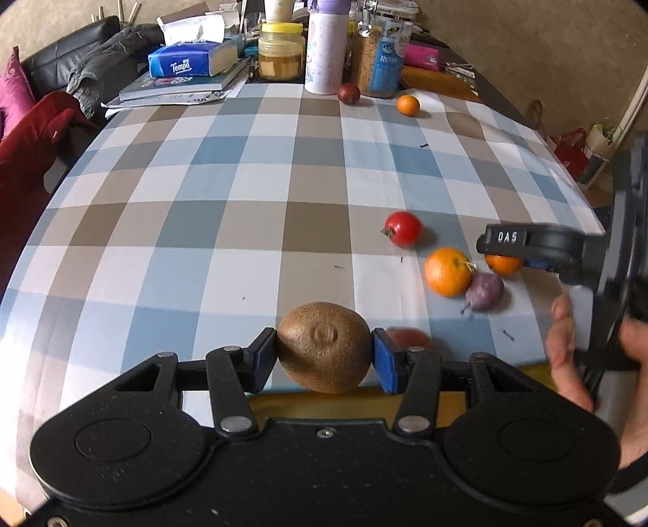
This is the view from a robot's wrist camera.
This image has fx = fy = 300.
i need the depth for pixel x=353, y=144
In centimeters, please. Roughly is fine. 37 centimeters
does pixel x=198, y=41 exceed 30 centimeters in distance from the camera yep
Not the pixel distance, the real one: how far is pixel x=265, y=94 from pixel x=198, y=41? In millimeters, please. 198 millimeters
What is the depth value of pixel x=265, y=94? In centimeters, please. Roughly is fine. 45 centimeters
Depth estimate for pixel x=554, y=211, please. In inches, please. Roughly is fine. 14 inches
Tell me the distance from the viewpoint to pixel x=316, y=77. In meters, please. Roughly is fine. 0.43 meters
